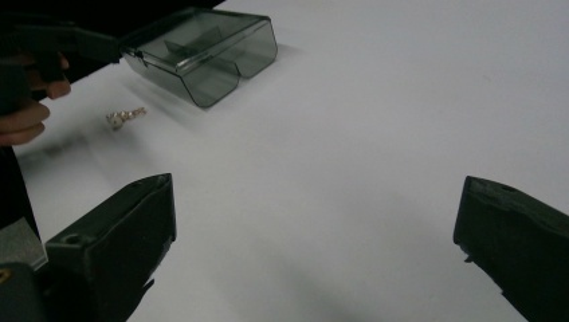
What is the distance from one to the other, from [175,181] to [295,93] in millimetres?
140

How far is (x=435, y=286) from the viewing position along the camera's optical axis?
0.143m

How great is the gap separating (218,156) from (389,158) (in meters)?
0.140

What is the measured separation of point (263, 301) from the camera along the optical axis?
160 millimetres

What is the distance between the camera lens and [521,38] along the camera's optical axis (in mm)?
259

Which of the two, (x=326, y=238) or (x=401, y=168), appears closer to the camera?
(x=326, y=238)

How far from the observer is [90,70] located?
1.569 ft

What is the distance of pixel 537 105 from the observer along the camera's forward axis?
0.203 meters

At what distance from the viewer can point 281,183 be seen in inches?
8.44

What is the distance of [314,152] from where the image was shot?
0.744 ft

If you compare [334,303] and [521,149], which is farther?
[521,149]

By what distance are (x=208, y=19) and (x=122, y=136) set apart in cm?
17.2

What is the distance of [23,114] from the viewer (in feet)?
0.888

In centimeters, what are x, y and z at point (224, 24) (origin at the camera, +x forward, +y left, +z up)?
(32.3, 6.6, 15.1)

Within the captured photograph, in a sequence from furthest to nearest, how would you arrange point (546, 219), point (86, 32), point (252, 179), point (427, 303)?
1. point (86, 32)
2. point (252, 179)
3. point (427, 303)
4. point (546, 219)

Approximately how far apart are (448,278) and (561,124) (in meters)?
0.135

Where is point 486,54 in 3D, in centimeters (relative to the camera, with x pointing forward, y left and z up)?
(25.5, -17.9, 9.4)

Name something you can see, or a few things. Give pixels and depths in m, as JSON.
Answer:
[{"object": "box", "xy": [201, 47], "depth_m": 0.288}]
